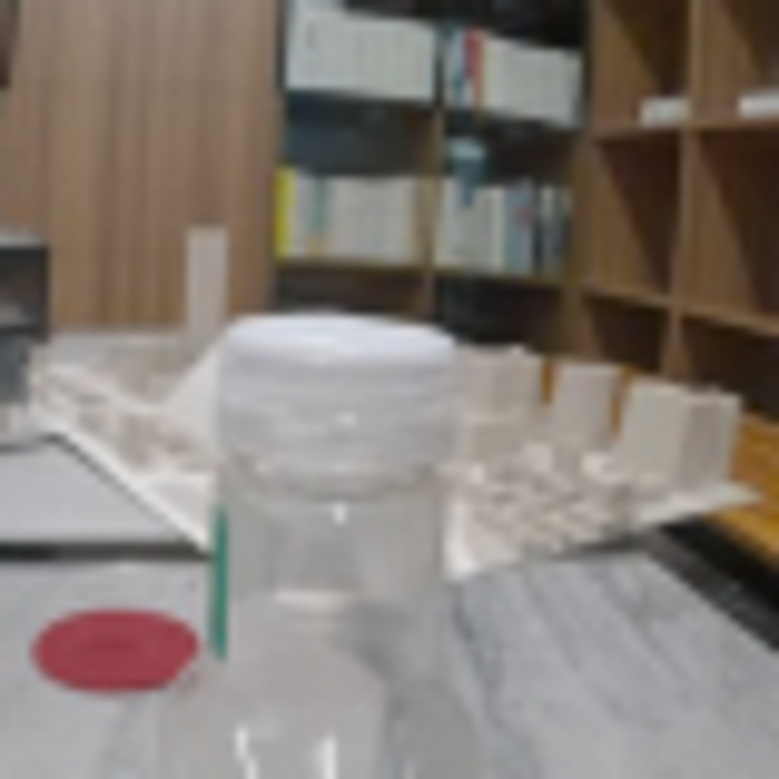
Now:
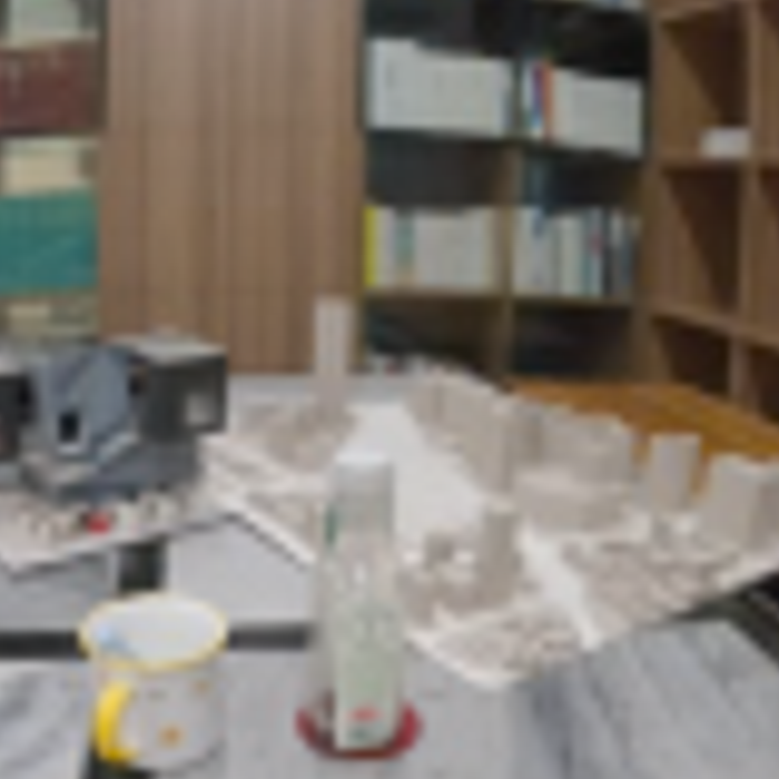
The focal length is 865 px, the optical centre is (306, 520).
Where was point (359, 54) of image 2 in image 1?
[281, 13]
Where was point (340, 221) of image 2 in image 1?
[251, 185]
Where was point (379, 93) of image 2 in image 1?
[299, 53]
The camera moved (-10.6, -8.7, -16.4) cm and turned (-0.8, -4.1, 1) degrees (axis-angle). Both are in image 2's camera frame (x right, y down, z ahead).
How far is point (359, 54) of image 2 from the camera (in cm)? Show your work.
Same point in image 1: (281, 13)
Lens distortion: too large to triangulate
Depth by eye ≈ 228.7 cm
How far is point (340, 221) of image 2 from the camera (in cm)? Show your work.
Same point in image 1: (251, 185)
Lens distortion: too large to triangulate
Depth by eye ≈ 241.2 cm
